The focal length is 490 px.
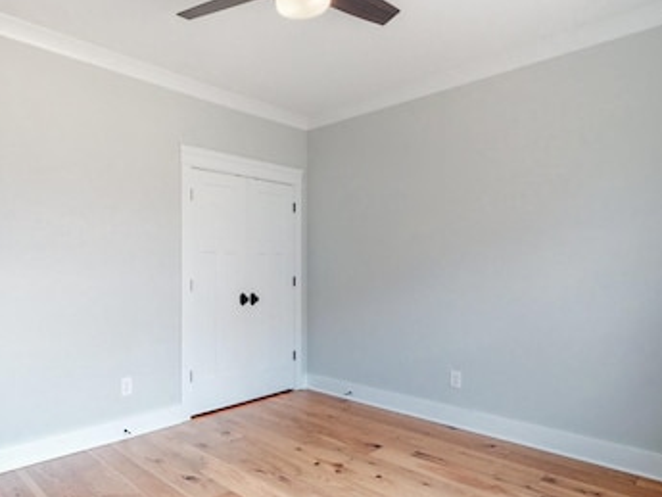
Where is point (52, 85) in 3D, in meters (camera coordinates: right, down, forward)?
(-1.69, -0.98, 2.82)

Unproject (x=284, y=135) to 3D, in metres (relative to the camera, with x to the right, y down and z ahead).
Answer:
(-0.44, -1.01, 4.41)

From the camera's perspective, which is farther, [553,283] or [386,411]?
[386,411]

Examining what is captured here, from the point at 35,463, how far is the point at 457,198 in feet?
10.5

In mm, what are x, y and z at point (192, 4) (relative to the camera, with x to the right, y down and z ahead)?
(-750, -1294, 2590)

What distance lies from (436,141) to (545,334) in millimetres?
1537

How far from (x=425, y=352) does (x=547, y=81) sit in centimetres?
199

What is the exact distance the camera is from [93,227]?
298cm

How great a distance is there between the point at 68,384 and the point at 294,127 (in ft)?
9.35

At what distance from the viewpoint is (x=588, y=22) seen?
9.85 ft

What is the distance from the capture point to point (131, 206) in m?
3.20

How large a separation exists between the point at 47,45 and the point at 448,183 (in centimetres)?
277

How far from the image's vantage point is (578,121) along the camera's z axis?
124 inches

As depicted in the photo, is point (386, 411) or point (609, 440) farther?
point (386, 411)

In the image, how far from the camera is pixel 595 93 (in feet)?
10.2

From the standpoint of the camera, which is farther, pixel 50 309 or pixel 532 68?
pixel 532 68

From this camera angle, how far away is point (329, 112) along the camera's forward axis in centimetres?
440

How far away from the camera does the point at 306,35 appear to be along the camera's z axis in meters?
2.99

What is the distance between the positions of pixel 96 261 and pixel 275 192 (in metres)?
1.77

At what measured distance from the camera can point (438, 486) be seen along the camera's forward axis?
2630 mm

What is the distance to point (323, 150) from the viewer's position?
4.51 m
